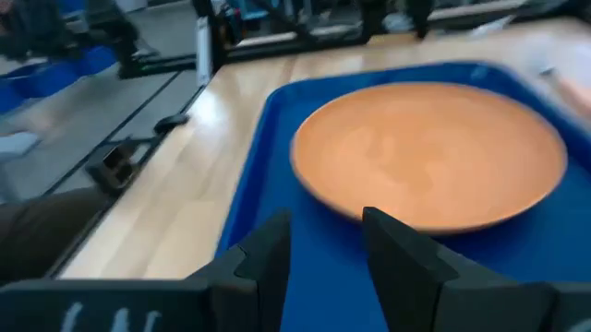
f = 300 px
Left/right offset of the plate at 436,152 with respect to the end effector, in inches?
It's 5.2 in to the right.
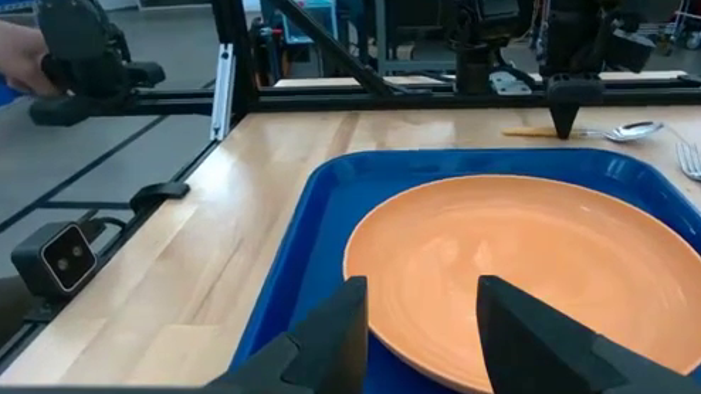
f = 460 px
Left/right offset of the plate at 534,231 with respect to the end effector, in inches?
It's 4.6 in to the right.
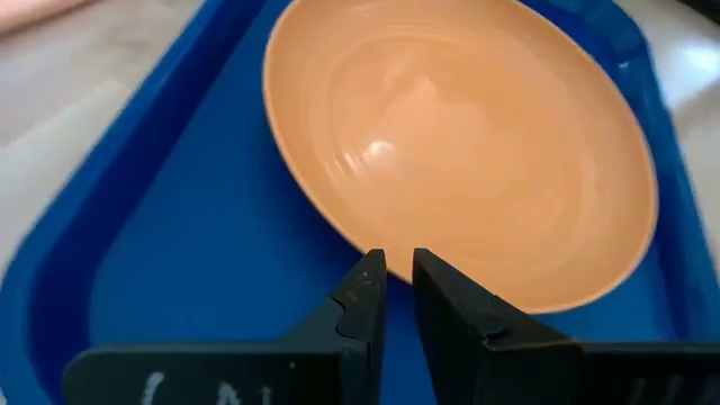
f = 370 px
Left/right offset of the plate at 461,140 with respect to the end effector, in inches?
It's 2.3 in to the right.
